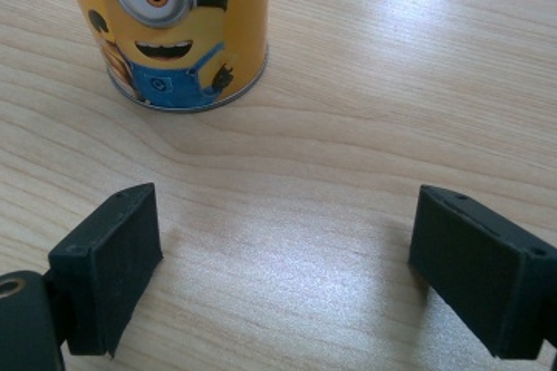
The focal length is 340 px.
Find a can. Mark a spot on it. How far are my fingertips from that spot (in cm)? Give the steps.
Where the fingertips would meet: pixel (282, 204), depth ≈ 11.2 cm
Can: pixel (184, 50), depth ≈ 10.6 cm
Forward = object depth − fingertip depth = 10.6 − 11.2 = -0.6 cm
Right of the fingertips ≈ -3.1 cm
Down from the fingertips ≈ -4.9 cm
Total distance = √(forward² + right² + down²) = √((-0.6)² + (-3.1)² + (-4.9)²) = 5.8 cm
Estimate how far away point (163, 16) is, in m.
0.095
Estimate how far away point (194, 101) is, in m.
0.125
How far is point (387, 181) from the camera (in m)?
0.116
